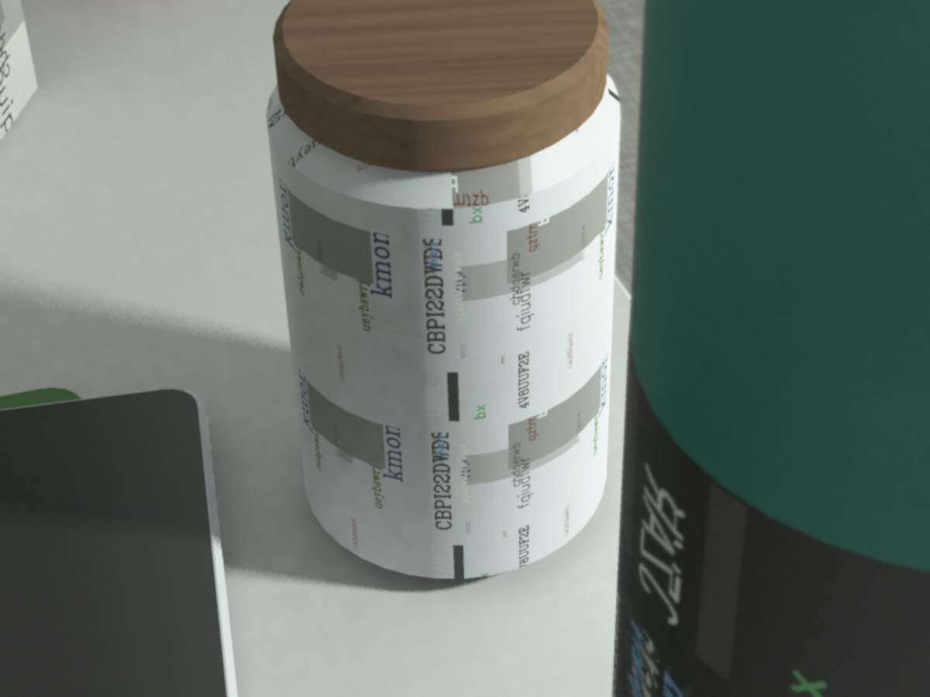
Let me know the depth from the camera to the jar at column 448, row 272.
36.7 centimetres
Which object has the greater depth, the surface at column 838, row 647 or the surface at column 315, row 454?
the surface at column 315, row 454
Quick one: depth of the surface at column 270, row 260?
52.5 centimetres
